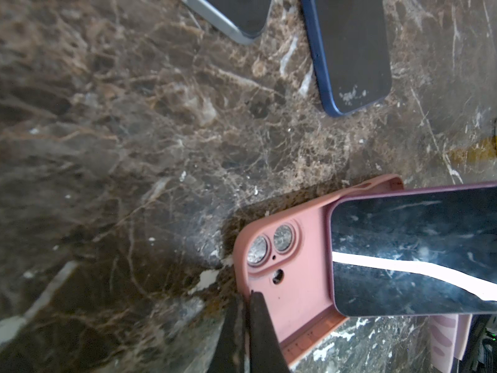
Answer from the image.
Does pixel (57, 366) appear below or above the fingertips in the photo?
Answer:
Below.
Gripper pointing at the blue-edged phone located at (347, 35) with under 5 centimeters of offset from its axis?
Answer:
Nope.
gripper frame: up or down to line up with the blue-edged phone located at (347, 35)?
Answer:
Up.
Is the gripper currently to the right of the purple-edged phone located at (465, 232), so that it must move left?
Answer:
Nope.
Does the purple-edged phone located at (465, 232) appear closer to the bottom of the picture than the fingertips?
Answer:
Nope.
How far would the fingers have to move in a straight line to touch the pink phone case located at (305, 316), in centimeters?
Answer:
5.1 centimeters.
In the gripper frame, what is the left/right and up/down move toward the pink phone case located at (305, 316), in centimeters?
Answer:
3.6 centimeters right and 3.2 centimeters down.
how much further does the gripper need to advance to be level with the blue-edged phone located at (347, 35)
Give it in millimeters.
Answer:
86 millimeters.
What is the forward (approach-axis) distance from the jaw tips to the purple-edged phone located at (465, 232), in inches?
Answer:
1.2 inches.
